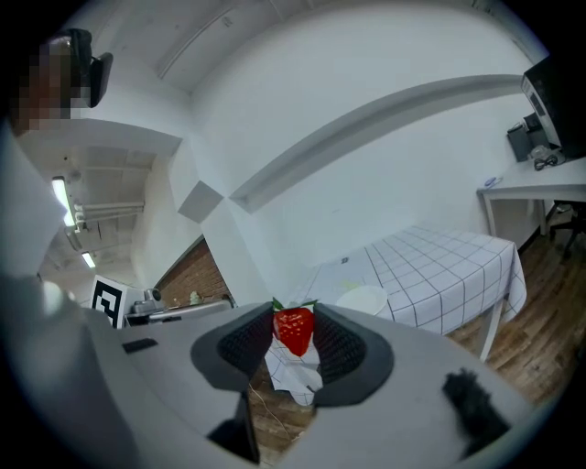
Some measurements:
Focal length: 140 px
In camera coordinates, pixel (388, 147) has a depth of 0.596 m.
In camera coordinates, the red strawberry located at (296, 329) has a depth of 0.095 m.
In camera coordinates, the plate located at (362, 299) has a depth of 0.348 m.
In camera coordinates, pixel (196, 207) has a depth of 0.836 m.
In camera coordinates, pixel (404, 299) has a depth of 0.264 m.
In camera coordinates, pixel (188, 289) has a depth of 1.549 m.
